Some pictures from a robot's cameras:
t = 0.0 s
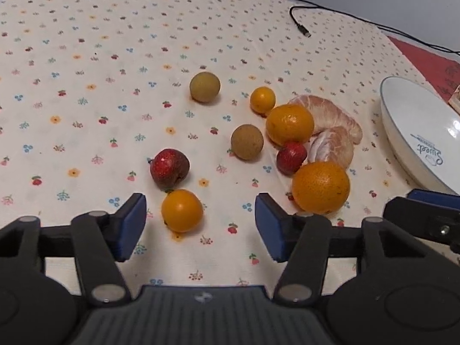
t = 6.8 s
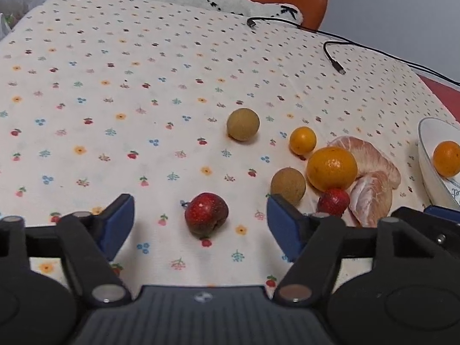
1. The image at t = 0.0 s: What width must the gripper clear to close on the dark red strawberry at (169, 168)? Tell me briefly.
About 0.025 metres.
